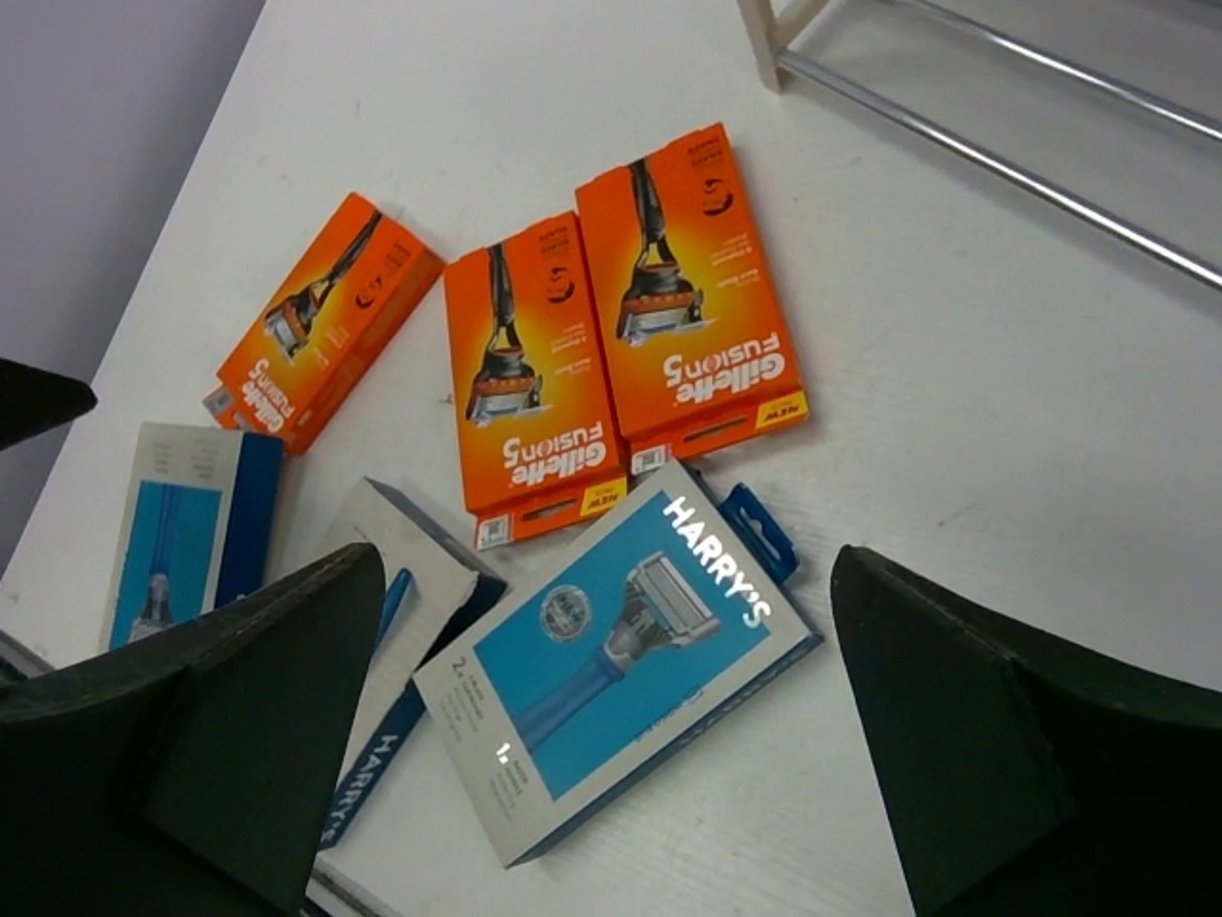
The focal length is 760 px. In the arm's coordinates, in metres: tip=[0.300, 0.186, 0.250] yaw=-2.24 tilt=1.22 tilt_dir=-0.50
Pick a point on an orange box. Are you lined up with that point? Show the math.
Orange box: pixel (358, 281)
Where the gripper would land if lowered straight down: (803, 634)
Offset right in the image ≈ -0.291 m
Offset up in the image ≈ 0.254 m
Image right, in the arm's axes = (cos(yaw), sin(yaw)) = (cos(-2.24), sin(-2.24)) = (-0.620, -0.784)
Image up, in the arm's axes = (-sin(yaw), cos(yaw)) = (0.784, -0.620)
Move = offset right × image right + offset up × image up = -0.291 × (-0.620, -0.784) + 0.254 × (0.784, -0.620) = (0.380, 0.071) m
Target = tip + move = (0.300, 0.186) + (0.380, 0.071) = (0.680, 0.257) m
Length of the move = √(0.380² + 0.071²) = 0.387 m
Lined up (within 0.02 m)? 0.387 ≥ 0.02, so no
